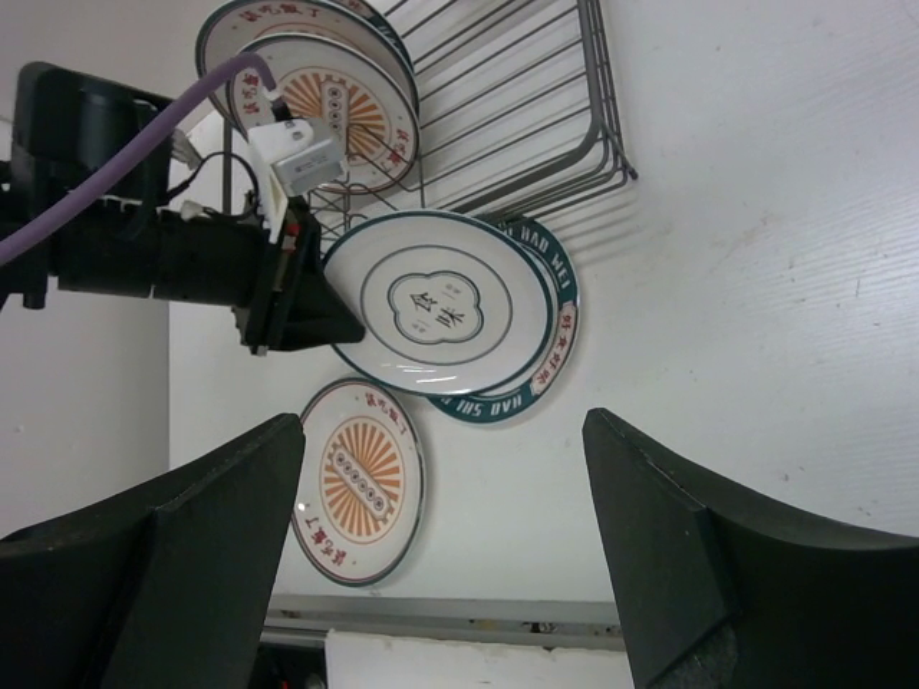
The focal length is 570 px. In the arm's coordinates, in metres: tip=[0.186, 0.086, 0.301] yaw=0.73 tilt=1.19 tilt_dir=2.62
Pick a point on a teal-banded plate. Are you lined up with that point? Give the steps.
Teal-banded plate: at (451, 300)
Where the gripper would land if lowered straight down: (727, 445)
Error right in the image ≈ -0.161 m
Error up in the image ≈ 0.109 m
Image right, in the arm's axes = (cos(yaw), sin(yaw)) = (cos(0.73), sin(0.73)) = (0.745, 0.667)
Image up, in the arm's axes = (-sin(yaw), cos(yaw)) = (-0.667, 0.745)
Move = error right × image right + error up × image up = -0.161 × (0.745, 0.667) + 0.109 × (-0.667, 0.745) = (-0.193, -0.026) m
Goal = tip + move = (0.186, 0.086) + (-0.193, -0.026) = (-0.007, 0.060) m
Length of the move = √((-0.193)² + (-0.026)²) = 0.195 m
Lined up (within 0.02 m)? 0.195 ≥ 0.02, so no
